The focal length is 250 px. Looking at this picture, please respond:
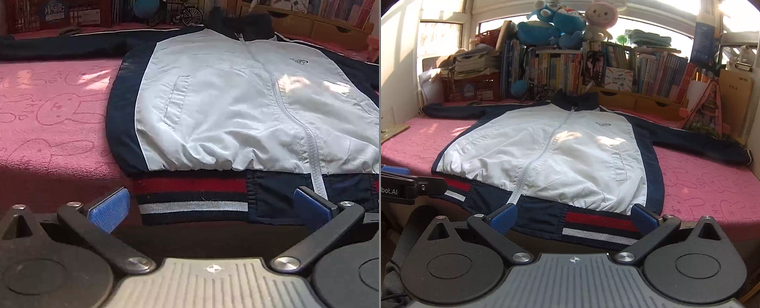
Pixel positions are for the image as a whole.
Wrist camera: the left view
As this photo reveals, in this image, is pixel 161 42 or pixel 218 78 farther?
pixel 161 42

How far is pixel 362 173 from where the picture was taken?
227mm

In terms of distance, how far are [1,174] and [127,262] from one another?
0.241 meters

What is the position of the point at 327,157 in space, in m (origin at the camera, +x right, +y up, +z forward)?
(0.141, -0.006, 0.235)

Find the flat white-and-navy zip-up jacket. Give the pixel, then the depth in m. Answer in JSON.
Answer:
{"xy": [258, 105], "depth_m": 0.314}

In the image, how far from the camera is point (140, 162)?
216 millimetres

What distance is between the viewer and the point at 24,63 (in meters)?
0.409

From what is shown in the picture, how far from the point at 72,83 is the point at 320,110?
366 millimetres

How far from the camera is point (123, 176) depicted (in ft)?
0.722

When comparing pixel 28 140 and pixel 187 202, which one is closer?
pixel 187 202

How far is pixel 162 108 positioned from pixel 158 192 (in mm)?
98

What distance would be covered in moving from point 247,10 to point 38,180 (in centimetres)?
67.3

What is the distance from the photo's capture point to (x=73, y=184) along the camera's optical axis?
223 mm

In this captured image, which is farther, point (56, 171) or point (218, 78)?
point (218, 78)

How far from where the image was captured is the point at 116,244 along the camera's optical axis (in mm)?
74

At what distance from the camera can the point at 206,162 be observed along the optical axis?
215 mm

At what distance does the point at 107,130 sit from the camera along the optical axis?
25.1cm

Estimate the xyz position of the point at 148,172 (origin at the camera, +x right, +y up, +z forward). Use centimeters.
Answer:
(-3.5, -1.6, 21.3)
